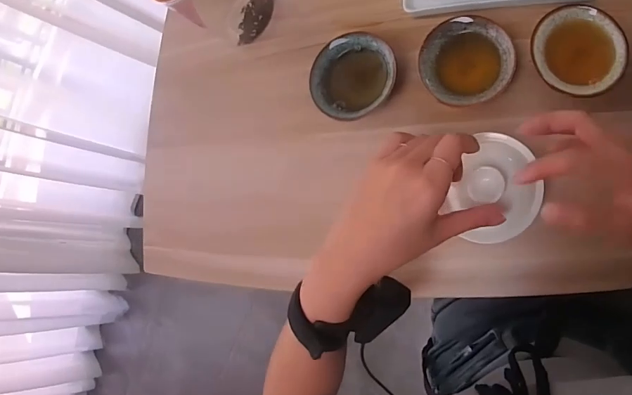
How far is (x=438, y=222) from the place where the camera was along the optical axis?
285mm

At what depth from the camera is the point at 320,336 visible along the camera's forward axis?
314 millimetres

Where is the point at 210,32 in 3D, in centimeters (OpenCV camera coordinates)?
(-15.5, -21.8, 55.6)

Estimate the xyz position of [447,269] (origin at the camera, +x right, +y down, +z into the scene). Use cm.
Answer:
(11.9, 6.8, 38.5)

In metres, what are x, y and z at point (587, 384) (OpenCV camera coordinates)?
(0.177, 0.139, 0.238)

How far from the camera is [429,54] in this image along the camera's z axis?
37.5cm

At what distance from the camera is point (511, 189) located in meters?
0.317

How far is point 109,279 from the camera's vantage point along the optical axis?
167.8 cm

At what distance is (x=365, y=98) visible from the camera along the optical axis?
41.5 cm

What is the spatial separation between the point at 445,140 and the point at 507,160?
0.264ft

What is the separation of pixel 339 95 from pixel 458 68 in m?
0.120

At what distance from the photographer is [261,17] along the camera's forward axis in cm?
50.1

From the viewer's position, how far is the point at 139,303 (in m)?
1.654

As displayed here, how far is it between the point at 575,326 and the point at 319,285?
0.995 ft

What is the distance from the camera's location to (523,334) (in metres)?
0.407

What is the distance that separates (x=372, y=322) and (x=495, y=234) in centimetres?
12.7
